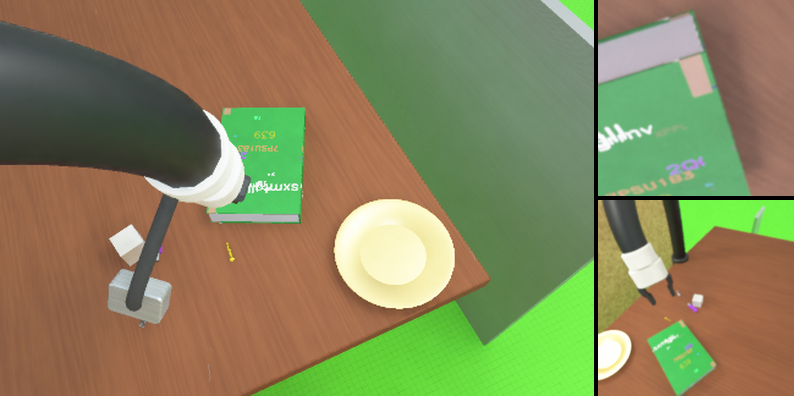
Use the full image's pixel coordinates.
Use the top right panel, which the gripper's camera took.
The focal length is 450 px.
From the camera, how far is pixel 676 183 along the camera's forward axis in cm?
29.2

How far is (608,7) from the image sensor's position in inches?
8.04

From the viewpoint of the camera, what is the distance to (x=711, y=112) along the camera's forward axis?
23.5 cm

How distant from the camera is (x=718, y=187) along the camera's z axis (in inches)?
12.15
